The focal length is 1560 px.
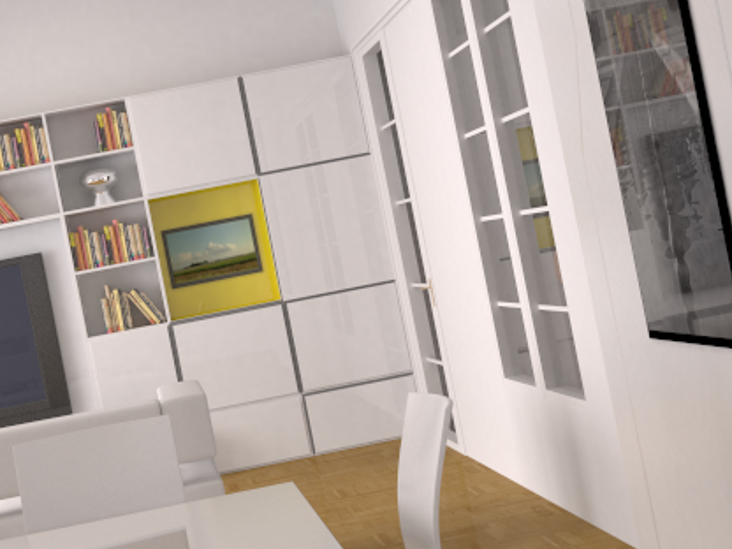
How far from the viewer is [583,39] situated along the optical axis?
4.79m

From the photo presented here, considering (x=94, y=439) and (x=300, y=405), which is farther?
(x=300, y=405)

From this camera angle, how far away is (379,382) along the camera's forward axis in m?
10.1

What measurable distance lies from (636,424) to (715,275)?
1.10m

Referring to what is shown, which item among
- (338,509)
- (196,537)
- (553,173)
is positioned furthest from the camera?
(338,509)

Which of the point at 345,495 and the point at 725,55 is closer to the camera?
the point at 725,55

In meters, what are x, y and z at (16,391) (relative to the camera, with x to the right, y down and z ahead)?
(-2.25, 0.76, 9.93)

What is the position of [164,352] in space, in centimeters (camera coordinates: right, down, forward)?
(-128, 50, 985)

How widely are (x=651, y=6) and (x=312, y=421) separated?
618 centimetres

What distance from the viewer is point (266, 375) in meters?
9.94

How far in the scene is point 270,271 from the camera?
1025cm

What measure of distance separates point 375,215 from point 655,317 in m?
5.52

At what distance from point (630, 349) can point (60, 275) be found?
230 inches

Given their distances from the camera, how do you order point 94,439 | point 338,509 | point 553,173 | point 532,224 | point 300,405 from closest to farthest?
point 94,439 < point 553,173 < point 532,224 < point 338,509 < point 300,405

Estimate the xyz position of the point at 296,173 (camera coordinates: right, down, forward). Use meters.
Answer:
(-0.45, -0.65, 9.98)

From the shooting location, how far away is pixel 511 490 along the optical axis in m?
7.58

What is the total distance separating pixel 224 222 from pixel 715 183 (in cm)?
648

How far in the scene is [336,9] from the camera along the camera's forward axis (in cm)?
1031

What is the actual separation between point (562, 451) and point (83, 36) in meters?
4.93

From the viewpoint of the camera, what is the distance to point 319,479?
8.98 m

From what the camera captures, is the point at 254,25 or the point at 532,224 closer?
the point at 532,224

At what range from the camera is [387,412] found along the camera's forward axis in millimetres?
10062

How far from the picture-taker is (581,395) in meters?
6.42
